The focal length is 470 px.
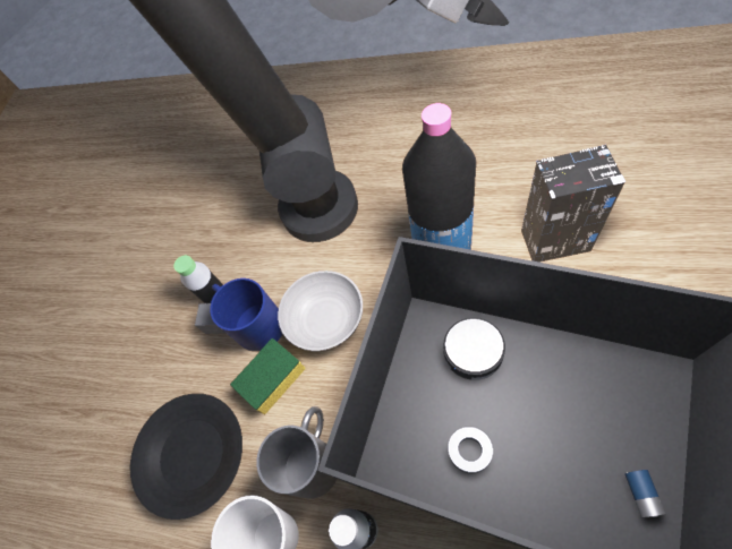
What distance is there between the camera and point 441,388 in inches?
26.50

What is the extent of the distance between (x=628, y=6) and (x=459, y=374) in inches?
81.24

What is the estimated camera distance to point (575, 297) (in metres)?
0.59

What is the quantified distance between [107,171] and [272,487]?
0.82 meters

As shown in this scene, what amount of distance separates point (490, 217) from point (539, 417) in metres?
0.33

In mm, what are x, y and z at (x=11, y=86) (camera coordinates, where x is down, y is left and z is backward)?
(-494, 932, -1231)

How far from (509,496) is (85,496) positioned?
0.62 m

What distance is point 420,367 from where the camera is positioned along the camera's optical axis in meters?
0.69

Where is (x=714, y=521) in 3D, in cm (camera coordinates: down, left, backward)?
(25.5, -35.9, -48.4)

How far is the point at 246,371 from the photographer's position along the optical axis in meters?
0.70

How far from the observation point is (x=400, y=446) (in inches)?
25.34

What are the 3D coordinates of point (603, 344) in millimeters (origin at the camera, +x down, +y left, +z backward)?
(100, -333, -666)

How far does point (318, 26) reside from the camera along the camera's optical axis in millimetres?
2333

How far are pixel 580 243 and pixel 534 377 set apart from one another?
0.21 meters

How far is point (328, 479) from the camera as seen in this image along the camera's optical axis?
0.60 m

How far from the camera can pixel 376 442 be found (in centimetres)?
65.2

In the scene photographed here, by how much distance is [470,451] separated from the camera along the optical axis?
62.6cm
